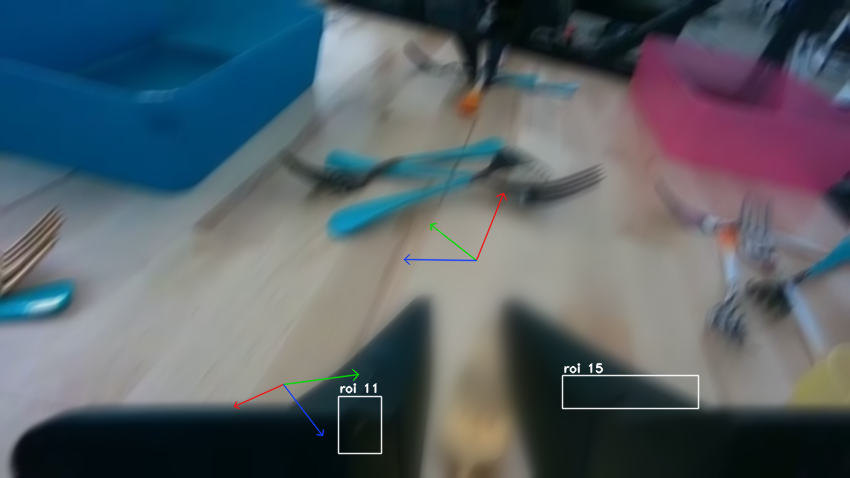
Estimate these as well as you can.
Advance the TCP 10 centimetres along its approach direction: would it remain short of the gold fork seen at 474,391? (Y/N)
N.

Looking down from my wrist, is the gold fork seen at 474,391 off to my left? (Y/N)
N.

